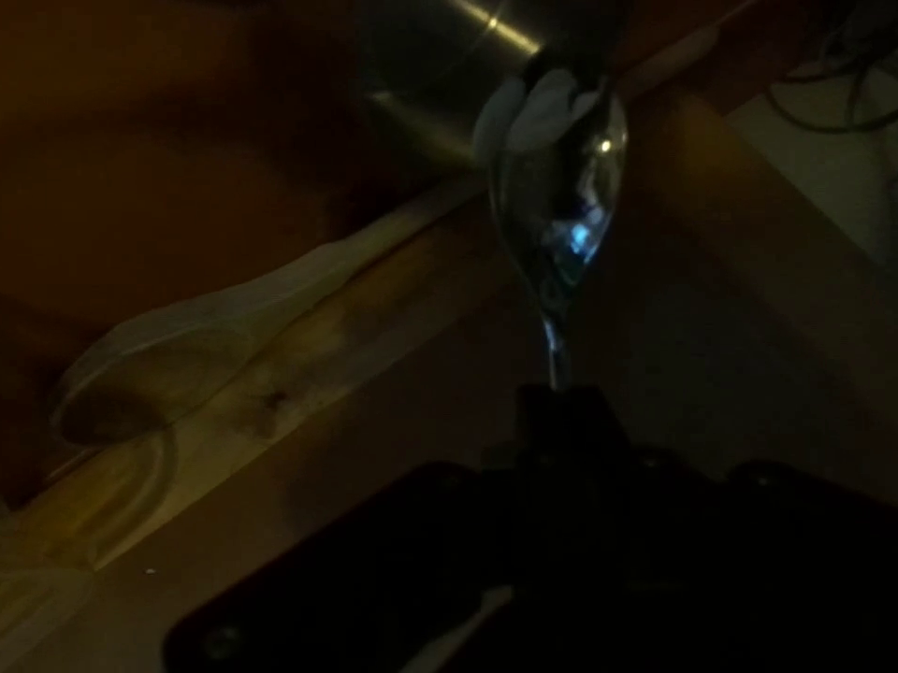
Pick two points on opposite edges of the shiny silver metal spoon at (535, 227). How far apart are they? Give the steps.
Real size: about 2.6 cm
Opposite edges: (494, 217), (600, 244)
Size in pixels = sqrt((600 - 494)^2 + (244 - 217)^2) = 109 px
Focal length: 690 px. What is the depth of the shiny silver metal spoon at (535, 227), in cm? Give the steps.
Depth = focal length * real size / size in pixels = 690 * 2.6 / 109 = 16.5 cm
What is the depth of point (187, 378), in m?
0.267
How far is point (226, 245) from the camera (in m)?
0.237
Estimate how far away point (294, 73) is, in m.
0.197
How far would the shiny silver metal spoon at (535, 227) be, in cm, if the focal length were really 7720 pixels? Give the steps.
Depth = focal length * real size / size in pixels = 7720 * 2.6 / 109 = 184.1 cm
